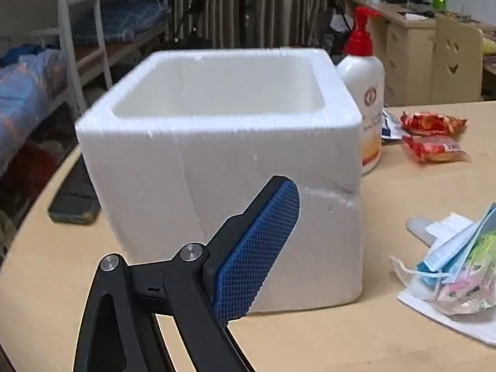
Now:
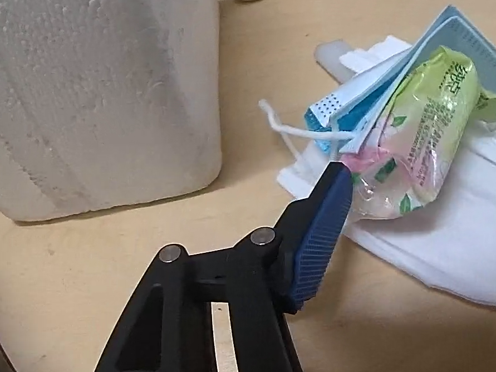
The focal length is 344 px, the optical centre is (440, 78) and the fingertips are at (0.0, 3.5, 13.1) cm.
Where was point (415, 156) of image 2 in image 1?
[484, 284]
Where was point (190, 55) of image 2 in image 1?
[361, 234]
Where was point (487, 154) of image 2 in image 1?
out of view
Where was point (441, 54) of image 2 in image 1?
out of view
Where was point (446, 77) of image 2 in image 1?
out of view
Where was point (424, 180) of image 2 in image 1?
[491, 294]
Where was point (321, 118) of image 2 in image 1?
[430, 267]
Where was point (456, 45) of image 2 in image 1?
out of view
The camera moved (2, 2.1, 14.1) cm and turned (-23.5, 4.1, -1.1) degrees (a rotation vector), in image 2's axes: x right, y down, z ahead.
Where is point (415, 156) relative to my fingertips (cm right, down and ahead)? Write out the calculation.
Match in image 1: (484, 284)
Lens distortion: too large to triangulate
Depth ≈ 11.8 cm
Right of the camera = (x − centre x) × depth / focal length = (415 − 440) × 11.8 / 344 = -0.9 cm
Down from the camera = (y − centre y) × depth / focal length = (156 − 78) × 11.8 / 344 = 2.7 cm
From the fingertips = (right, down, depth) − fingertips = (-0.9, 2.7, 11.8) − (0.0, 3.5, 13.1) = (-0.9, -0.8, -1.3) cm
Would the fingertips close on that exact spot? maybe
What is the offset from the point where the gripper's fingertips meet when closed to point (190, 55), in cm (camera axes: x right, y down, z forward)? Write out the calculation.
Match in image 1: (361, 234)
Lens distortion: too large to triangulate
Depth ≈ 11.1 cm
Right of the camera ≈ -10.1 cm
Down from the camera ≈ -0.9 cm
From the fingertips = (right, down, depth) − fingertips = (-10.1, -0.9, 11.1) − (0.0, 3.5, 13.1) = (-10.1, -4.4, -2.0) cm
Would the fingertips close on that exact spot? no
